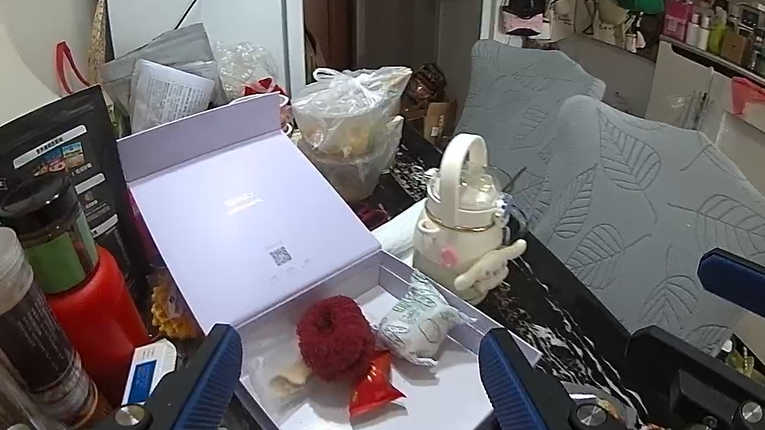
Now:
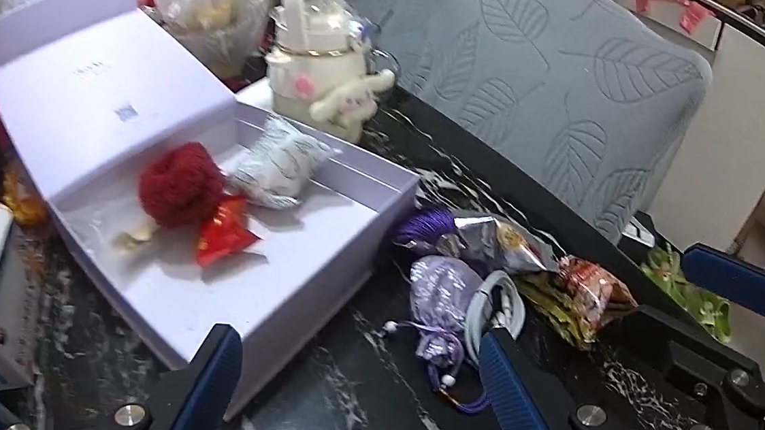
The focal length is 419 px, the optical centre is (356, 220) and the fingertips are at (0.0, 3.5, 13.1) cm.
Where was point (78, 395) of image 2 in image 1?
out of view
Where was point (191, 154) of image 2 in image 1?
[350, 320]
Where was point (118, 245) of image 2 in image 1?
[275, 386]
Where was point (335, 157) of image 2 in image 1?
[470, 323]
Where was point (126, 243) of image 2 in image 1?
[283, 385]
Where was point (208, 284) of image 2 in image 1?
[355, 428]
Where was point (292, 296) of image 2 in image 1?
out of view
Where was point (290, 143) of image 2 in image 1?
[436, 313]
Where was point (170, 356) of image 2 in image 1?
out of view
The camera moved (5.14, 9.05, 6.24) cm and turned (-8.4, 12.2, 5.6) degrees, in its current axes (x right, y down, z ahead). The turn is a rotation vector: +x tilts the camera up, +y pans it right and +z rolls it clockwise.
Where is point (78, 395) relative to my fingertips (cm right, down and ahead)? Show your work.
In image 1: out of view, so can't triangulate
Depth ≈ 22.0 cm
Right of the camera ≈ -18.9 cm
Down from the camera ≈ 11.9 cm
Offset = (right, down, depth) - fingertips = (-18.9, 11.9, 22.0) - (0.0, 3.5, 13.1) = (-18.9, 8.4, 8.9) cm
Is that point where the fingertips would close? no
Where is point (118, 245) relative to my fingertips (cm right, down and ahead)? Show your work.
In image 1: (275, 386)
Lens distortion: too large to triangulate
Depth ≈ 29.7 cm
Right of the camera ≈ -19.1 cm
Down from the camera ≈ 2.0 cm
Offset = (right, down, depth) - fingertips = (-19.1, 2.0, 29.7) - (0.0, 3.5, 13.1) = (-19.1, -1.5, 16.6) cm
Is that point where the fingertips would close? no
